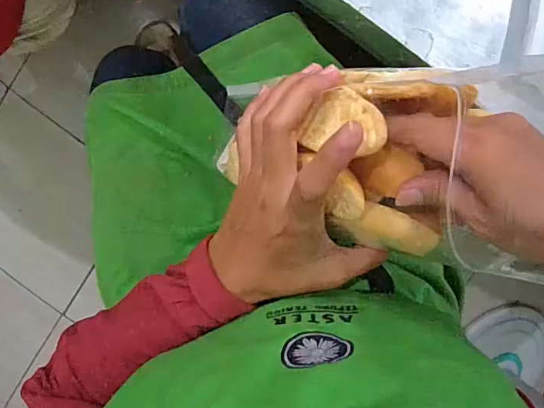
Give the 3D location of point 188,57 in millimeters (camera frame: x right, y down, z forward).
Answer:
(-81, -143, 445)

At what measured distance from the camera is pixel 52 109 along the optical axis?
98.4 centimetres

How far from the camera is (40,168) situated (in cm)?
102.4

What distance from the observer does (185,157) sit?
1.590 feet

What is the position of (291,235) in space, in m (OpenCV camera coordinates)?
(0.011, 0.018, 0.268)

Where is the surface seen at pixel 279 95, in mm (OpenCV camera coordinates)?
(5, -62, 265)

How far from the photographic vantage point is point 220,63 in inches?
16.50

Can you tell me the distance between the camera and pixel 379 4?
356mm

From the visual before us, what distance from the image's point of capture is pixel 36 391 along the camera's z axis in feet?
1.05

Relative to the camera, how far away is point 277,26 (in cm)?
41.1

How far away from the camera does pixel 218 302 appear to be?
0.30 m

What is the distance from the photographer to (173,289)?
1.005 ft
